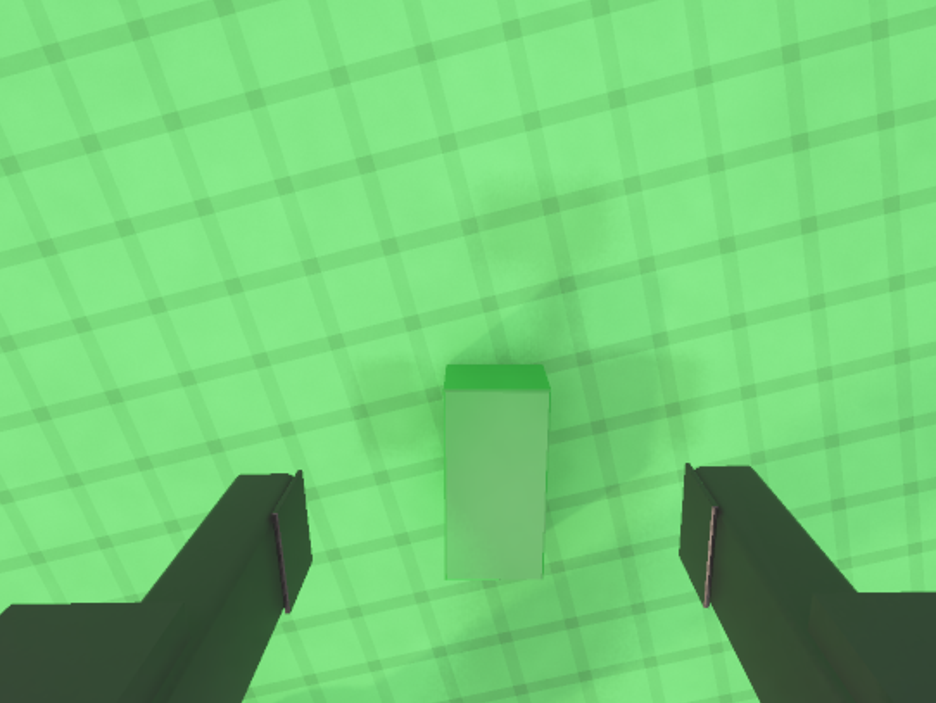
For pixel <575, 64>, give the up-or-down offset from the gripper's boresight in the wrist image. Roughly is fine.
Up: 10 centimetres

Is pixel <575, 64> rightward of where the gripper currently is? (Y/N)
Y

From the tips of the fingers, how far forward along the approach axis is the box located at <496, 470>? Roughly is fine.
9 centimetres

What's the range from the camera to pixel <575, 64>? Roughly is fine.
20 centimetres

